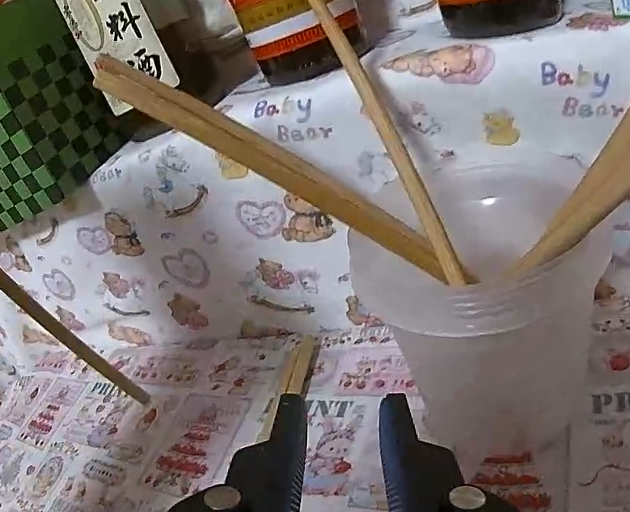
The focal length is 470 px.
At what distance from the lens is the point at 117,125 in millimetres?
299

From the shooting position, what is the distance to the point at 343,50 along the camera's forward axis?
17.0cm

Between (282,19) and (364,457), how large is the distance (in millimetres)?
215

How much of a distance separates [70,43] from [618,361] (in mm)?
373

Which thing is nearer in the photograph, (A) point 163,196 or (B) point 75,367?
(A) point 163,196

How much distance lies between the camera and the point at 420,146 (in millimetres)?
207

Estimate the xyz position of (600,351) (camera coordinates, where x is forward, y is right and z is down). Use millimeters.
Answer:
(200, 143, 46)

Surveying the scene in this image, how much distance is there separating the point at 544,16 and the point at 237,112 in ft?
0.505

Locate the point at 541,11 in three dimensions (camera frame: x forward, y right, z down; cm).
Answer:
(16.9, 9.8, -11.0)

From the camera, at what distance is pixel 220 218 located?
0.862 ft

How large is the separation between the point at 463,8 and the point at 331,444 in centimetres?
21.6

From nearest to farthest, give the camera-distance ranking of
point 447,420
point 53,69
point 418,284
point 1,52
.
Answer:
point 418,284 → point 447,420 → point 1,52 → point 53,69

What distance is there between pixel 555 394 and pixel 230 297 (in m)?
0.208

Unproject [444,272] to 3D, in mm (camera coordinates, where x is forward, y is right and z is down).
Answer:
(173, 49, 6)

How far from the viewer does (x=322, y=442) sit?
0.224m

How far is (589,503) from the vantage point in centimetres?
14.2

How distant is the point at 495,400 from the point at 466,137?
113 millimetres

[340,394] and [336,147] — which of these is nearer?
[336,147]

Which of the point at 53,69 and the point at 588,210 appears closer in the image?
the point at 588,210

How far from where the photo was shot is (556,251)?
0.391 ft

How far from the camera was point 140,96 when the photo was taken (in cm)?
14.9

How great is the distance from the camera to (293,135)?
21.9 centimetres

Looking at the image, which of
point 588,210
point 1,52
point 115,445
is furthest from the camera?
point 115,445
